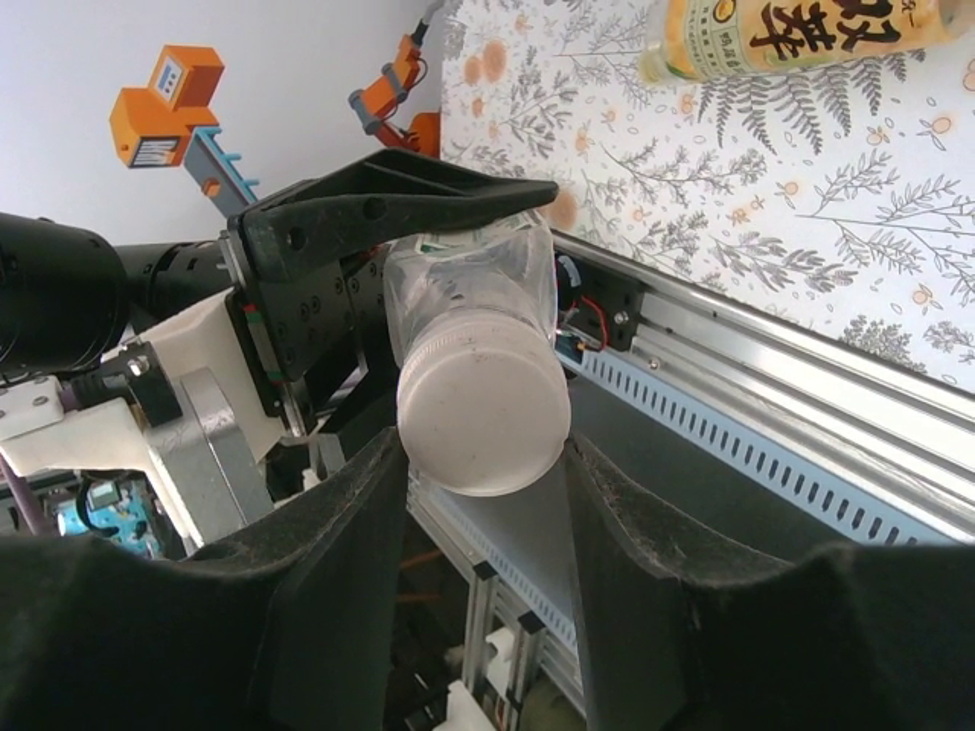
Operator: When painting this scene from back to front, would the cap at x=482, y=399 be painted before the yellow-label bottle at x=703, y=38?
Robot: no
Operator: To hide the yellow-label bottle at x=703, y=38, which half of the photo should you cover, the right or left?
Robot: right
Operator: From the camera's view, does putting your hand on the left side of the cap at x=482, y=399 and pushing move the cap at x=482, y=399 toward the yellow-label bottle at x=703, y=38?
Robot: yes
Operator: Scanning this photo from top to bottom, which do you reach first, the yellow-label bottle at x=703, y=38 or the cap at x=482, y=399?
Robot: the yellow-label bottle
